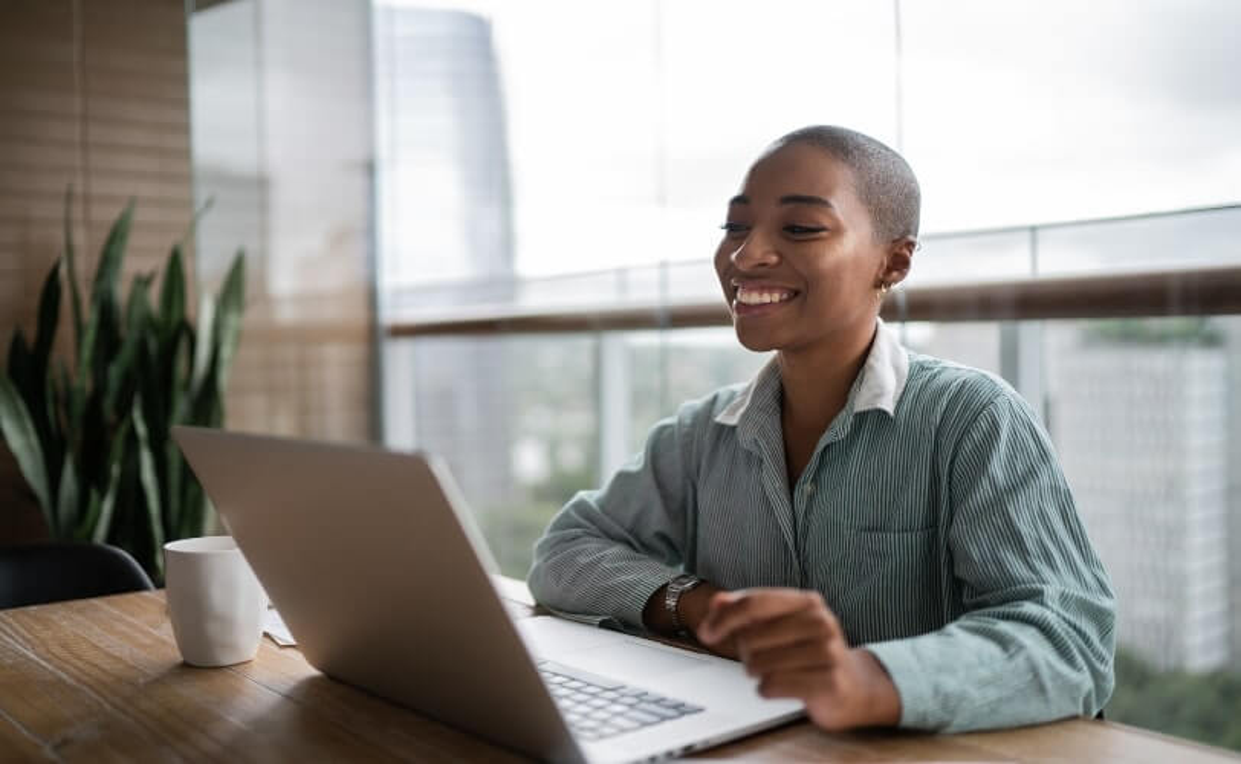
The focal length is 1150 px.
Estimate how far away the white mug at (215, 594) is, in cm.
122.7
